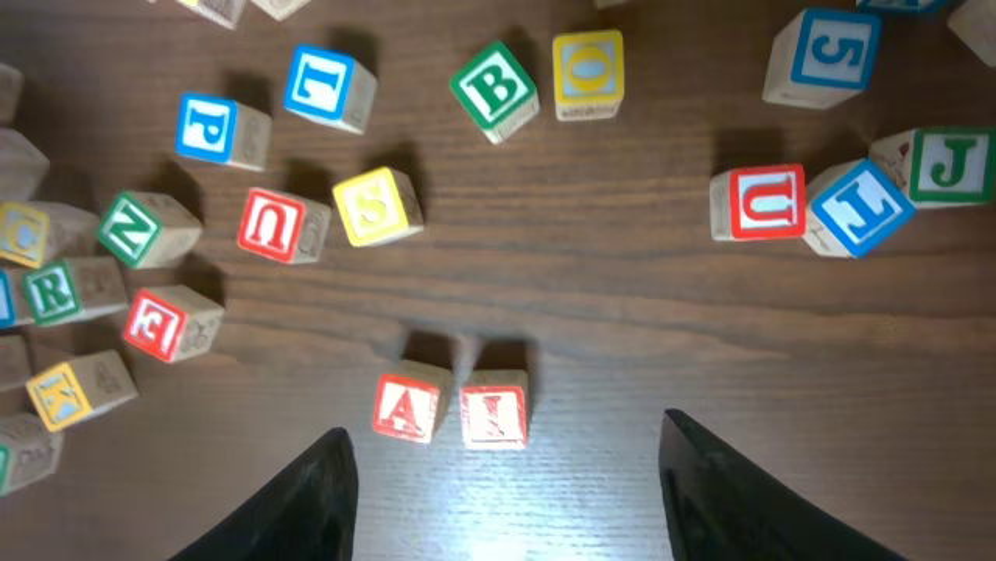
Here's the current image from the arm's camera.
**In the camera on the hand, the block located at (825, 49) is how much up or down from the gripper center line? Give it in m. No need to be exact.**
Up: 0.07 m.

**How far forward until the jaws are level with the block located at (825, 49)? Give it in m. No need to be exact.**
Approx. 0.15 m.

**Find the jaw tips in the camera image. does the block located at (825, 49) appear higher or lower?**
Higher.

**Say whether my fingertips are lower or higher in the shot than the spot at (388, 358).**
Lower.

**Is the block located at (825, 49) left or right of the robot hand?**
Right.

